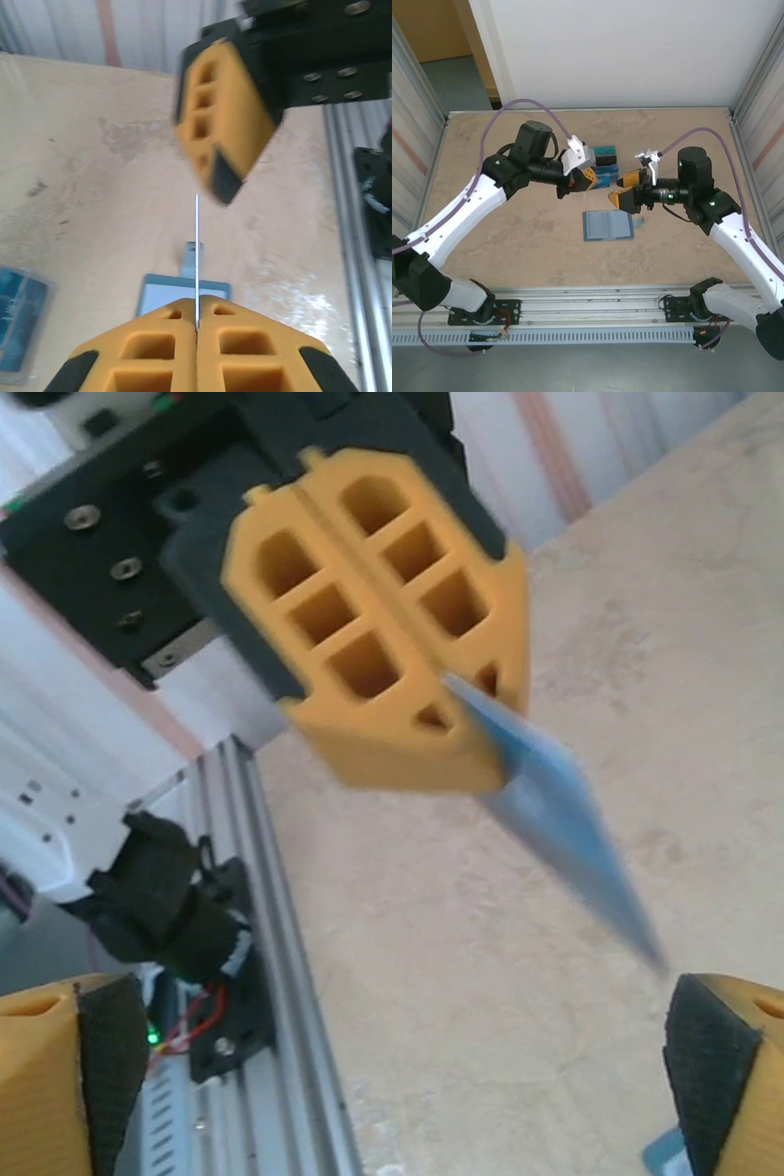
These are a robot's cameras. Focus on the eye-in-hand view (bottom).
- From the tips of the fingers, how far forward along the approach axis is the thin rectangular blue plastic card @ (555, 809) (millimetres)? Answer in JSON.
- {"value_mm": 31}
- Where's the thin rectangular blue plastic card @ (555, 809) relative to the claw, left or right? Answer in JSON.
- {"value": "right"}
